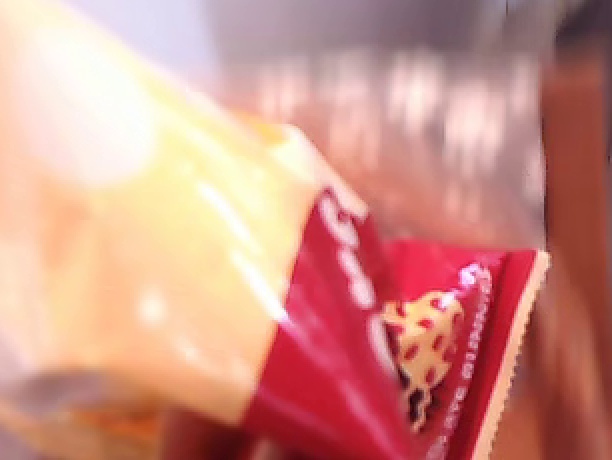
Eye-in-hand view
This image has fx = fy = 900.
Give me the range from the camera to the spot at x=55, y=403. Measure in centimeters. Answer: Looks like 8.9 cm.
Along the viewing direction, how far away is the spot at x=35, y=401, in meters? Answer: Estimated at 0.089 m.
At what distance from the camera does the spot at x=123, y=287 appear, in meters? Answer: Looks like 0.086 m.
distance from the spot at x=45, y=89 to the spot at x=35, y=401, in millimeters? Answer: Just about 31 mm.
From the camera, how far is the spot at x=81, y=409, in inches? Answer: 3.5 in from the camera.
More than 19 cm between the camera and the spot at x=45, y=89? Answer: No
